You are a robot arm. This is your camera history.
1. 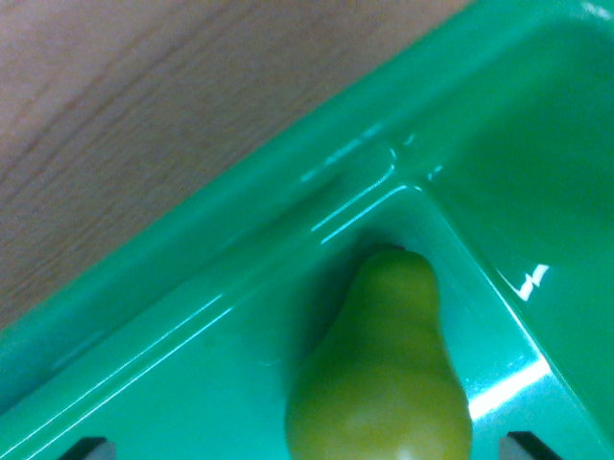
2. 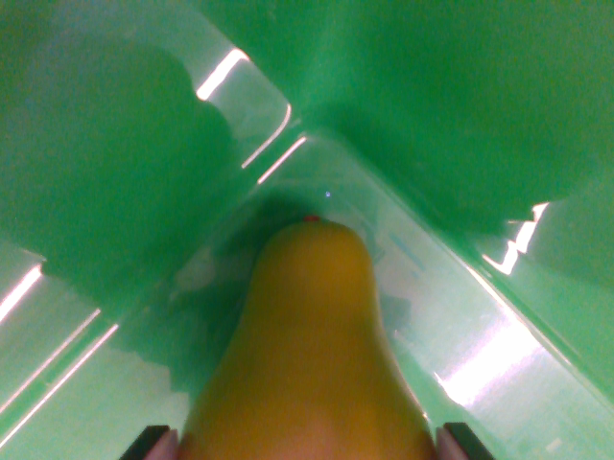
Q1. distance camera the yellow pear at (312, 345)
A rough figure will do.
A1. 12 centimeters, roughly.

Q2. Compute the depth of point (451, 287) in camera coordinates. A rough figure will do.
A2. Estimated at 18 centimeters.

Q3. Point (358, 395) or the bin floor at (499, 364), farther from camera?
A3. My answer is the bin floor at (499, 364).

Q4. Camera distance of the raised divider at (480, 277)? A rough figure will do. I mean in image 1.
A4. The raised divider at (480, 277) sits about 24 centimeters away.

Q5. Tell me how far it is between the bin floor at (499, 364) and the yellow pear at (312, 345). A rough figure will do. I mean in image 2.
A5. About 8 centimeters apart.

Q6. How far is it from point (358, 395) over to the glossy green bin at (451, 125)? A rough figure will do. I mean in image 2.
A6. My estimate is 9 centimeters.

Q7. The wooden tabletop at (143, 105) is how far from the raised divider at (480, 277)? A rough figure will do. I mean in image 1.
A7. Somewhere around 15 centimeters.

